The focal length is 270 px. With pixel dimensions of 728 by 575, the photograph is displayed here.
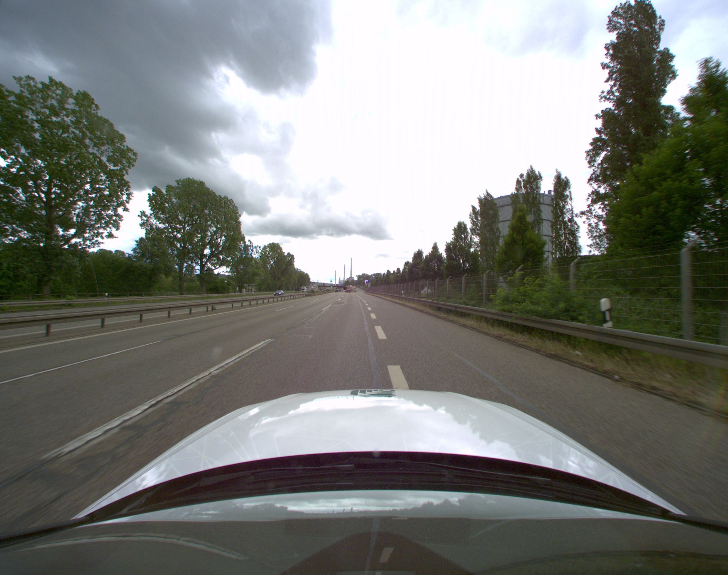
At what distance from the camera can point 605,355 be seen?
5.28 m

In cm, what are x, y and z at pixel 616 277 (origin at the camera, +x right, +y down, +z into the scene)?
(2178, -71, 2400)

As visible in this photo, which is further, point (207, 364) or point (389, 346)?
point (389, 346)

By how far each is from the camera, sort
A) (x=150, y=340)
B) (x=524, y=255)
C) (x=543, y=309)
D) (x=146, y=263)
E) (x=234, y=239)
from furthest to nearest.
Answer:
(x=234, y=239)
(x=146, y=263)
(x=524, y=255)
(x=150, y=340)
(x=543, y=309)

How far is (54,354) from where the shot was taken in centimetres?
670

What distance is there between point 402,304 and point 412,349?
19.1m

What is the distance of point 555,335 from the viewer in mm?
7073

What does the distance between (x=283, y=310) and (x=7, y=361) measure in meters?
14.6

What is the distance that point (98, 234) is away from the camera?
1200 inches

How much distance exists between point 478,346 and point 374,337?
3050 millimetres

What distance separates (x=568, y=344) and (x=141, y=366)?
9340 mm

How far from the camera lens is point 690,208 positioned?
7.06m

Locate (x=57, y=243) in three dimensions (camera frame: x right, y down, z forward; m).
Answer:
(-32.59, -4.39, 28.48)

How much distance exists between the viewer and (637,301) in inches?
631

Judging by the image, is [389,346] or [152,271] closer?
[389,346]

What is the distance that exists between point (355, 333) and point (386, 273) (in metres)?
61.8

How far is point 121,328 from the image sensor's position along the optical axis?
11.5 m

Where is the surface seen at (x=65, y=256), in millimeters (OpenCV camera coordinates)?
(-31610, -2989, 28325)

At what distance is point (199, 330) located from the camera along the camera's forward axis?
1058 centimetres

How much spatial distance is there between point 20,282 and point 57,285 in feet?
19.8

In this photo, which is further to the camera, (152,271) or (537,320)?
(152,271)

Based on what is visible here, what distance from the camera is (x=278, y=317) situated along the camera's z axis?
15.3 m

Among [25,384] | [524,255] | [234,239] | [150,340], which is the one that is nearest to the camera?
[25,384]
